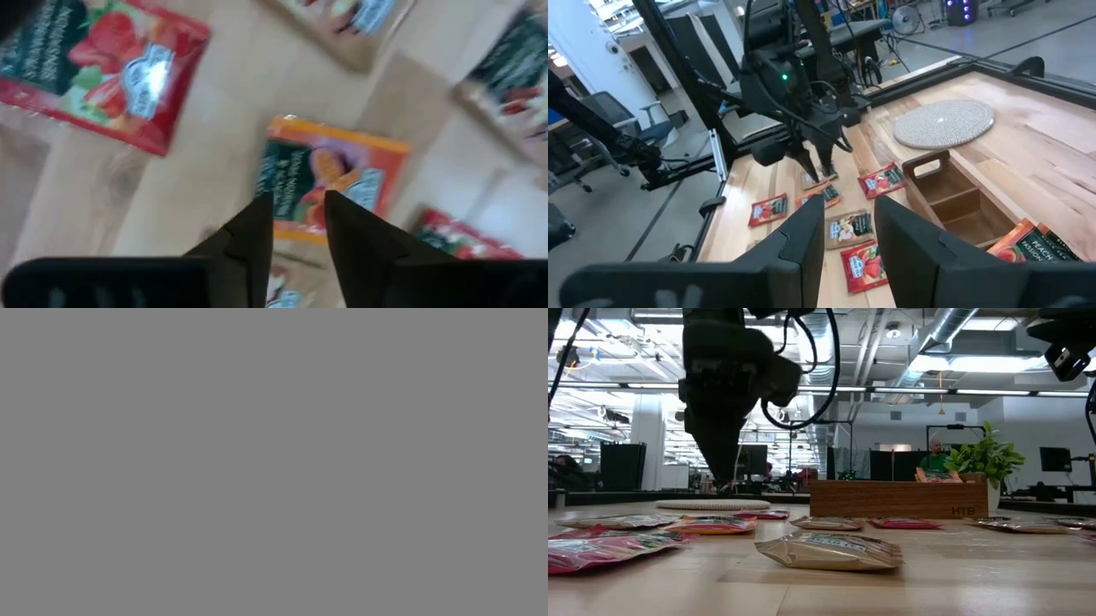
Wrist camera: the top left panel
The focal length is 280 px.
Could you estimate how far the point at (452, 33) is from the camera, in centimetres?
13.8
What's the spatial distance between the point at (432, 164) and the orange tea sachet at (333, 181), in centimetres?
5.8
Estimate the camera's range to the point at (369, 154). (Unit: centimetres)
14.9
Guess how far the orange tea sachet at (333, 181) is from the lens. (Unit: centimetres)
15.0
Does the gap between the lens and the point at (517, 20) exceed 5.7 centimetres? (Y/N)
Y
More than 20 centimetres between the camera and the point at (432, 164)? (Y/N)
N
What's the range from the camera to the point at (485, 167), in centimetres?
15.9
Camera distance of the point at (129, 87), in centimetres?
12.5
